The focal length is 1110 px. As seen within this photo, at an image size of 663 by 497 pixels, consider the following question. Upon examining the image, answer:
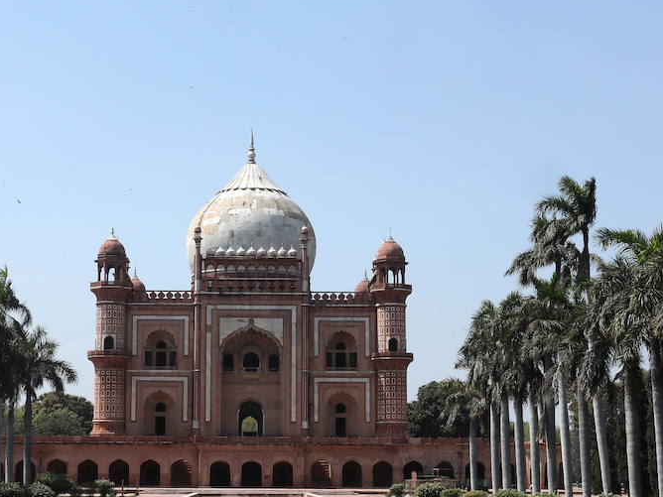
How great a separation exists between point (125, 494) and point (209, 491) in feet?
17.1

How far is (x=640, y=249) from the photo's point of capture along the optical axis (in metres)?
26.6

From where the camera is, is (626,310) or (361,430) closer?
(626,310)

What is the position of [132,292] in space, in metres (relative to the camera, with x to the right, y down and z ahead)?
(-11.11, 2.43, 61.29)

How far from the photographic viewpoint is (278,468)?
56.3 meters

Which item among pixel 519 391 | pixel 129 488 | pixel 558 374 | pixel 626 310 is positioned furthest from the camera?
pixel 129 488

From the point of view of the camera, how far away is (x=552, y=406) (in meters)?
42.4

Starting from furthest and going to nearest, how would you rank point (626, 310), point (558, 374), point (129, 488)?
point (129, 488)
point (558, 374)
point (626, 310)

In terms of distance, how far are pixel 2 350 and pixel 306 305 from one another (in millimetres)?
26334

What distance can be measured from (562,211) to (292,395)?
2890 centimetres

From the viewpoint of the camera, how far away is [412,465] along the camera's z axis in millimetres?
57957

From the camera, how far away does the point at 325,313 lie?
204 ft

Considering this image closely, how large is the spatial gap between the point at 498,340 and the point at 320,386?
2012 centimetres

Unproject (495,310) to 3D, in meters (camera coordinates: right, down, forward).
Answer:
(6.62, 2.56, 45.38)

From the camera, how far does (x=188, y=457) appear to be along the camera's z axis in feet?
183

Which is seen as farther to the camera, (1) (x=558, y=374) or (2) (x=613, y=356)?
(1) (x=558, y=374)

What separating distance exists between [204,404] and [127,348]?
5312mm

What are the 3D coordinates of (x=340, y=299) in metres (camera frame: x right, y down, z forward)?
(0.51, 2.87, 62.53)

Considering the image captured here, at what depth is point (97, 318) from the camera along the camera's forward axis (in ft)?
197

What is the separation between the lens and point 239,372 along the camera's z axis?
61102 mm

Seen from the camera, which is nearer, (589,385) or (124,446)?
(589,385)

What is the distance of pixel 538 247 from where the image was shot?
3507 centimetres

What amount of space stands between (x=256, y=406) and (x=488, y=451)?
1579cm
